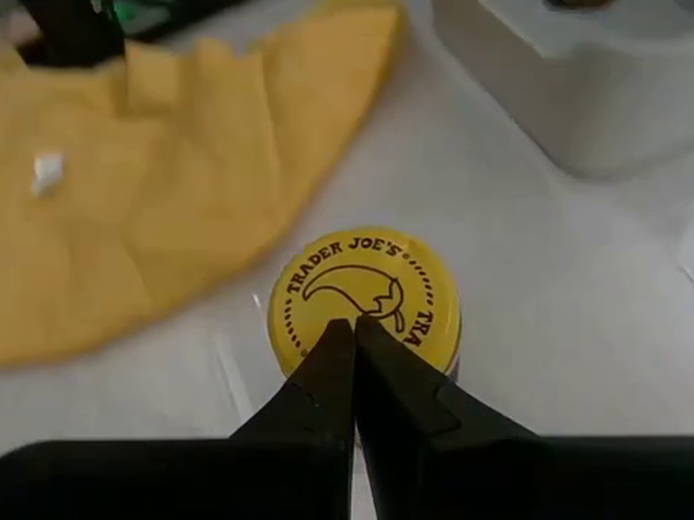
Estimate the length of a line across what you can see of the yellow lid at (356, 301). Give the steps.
Physical size ~ 4.8 cm
Opposite edges: (270, 302), (458, 300)
Size in pixels = sqrt((458 - 270)**2 + (302 - 300)**2) = 188 px
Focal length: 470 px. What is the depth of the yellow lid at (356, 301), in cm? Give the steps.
Distance from the camera = focal length * physical size / size in pixels = 470 * 4.8 / 188 = 12.0 cm
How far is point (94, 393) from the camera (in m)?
0.229
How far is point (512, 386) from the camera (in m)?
0.188
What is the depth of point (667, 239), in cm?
20.2
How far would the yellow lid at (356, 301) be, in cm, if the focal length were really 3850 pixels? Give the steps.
Distance from the camera = focal length * physical size / size in pixels = 3850 * 4.8 / 188 = 98.3 cm
